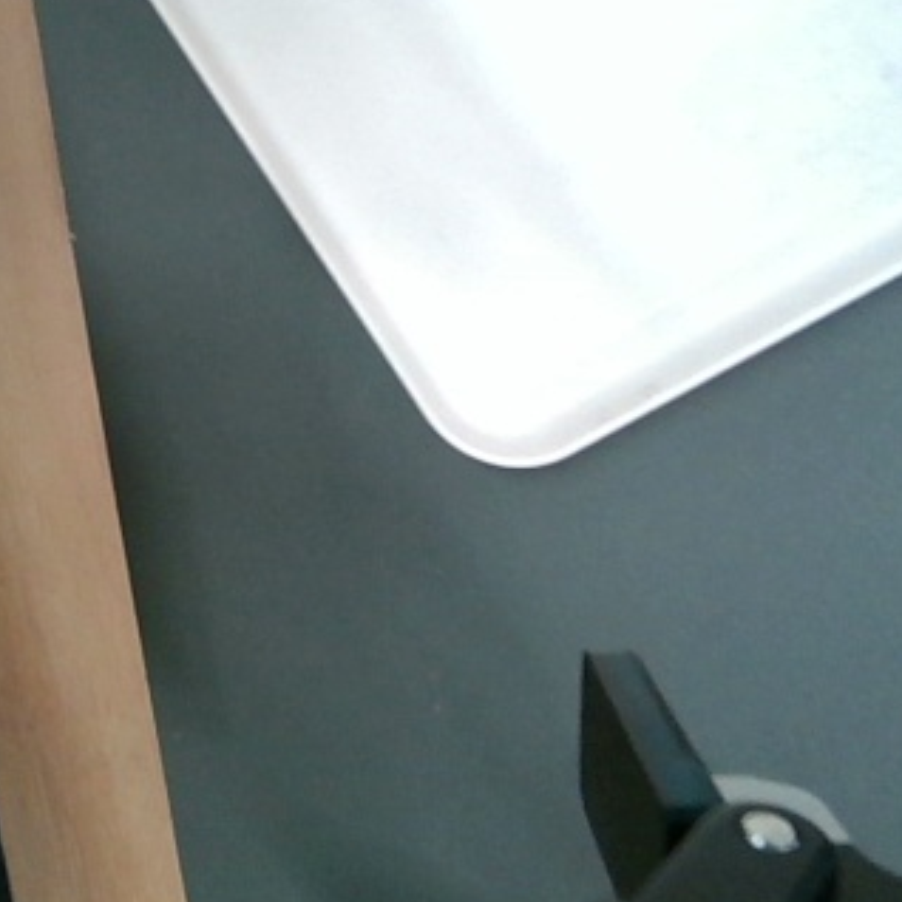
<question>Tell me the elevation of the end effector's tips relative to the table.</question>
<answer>9.3 inches.</answer>
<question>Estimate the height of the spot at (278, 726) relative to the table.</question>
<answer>0.0 inches.</answer>
